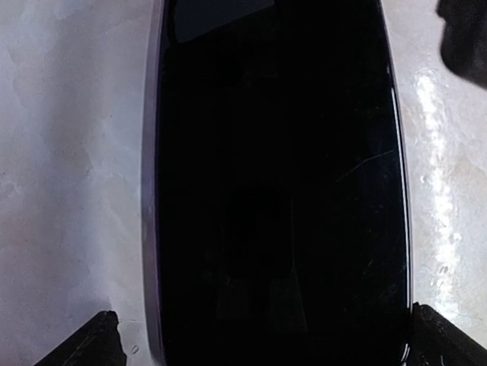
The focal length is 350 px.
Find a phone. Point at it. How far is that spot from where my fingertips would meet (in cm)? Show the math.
Where the fingertips would meet: at (262, 331), depth ~ 9.4 cm
Phone: at (283, 228), depth ~ 9.3 cm
Forward = object depth - fingertip depth = 9.3 - 9.4 = -0.1 cm
Right of the fingertips ~ 0.5 cm
Down from the fingertips ~ -3.2 cm
Total distance = sqrt(forward**2 + right**2 + down**2) = sqrt((-0.1)**2 + 0.5**2 + (-3.2)**2) = 3.2 cm
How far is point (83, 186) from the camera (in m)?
0.104
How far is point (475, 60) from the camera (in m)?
0.108
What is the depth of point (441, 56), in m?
0.108
